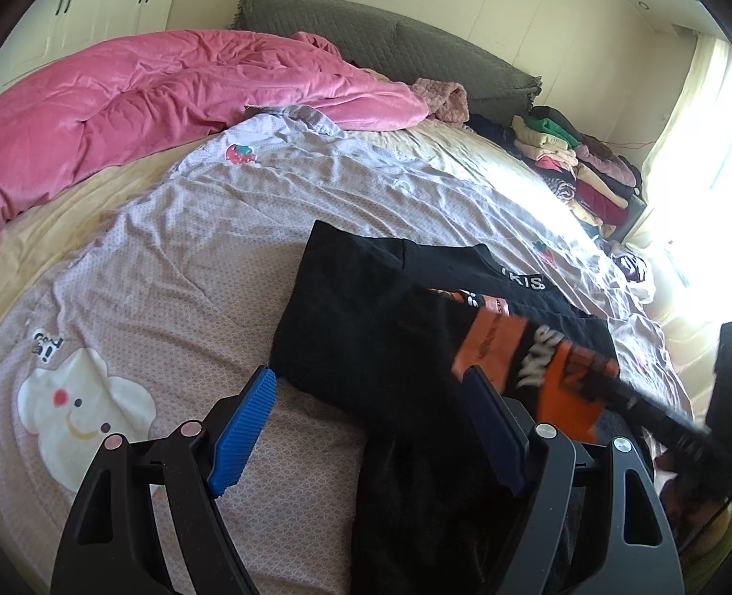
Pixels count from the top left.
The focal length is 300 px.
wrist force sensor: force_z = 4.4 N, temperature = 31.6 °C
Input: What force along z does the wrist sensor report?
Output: 4.4 N
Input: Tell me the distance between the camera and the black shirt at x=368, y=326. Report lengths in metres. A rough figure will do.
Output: ~0.22 metres
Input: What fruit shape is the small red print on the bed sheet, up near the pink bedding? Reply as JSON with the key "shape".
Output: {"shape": "strawberry"}
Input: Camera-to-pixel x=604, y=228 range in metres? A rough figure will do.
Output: ~1.48 metres
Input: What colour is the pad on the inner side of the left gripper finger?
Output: The pad on the left gripper finger is blue.
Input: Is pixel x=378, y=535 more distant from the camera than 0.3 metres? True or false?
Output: false
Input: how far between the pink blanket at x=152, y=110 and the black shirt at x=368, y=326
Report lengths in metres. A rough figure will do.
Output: ~0.59 metres
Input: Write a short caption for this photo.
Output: Robot gripper handling clothing on a bed
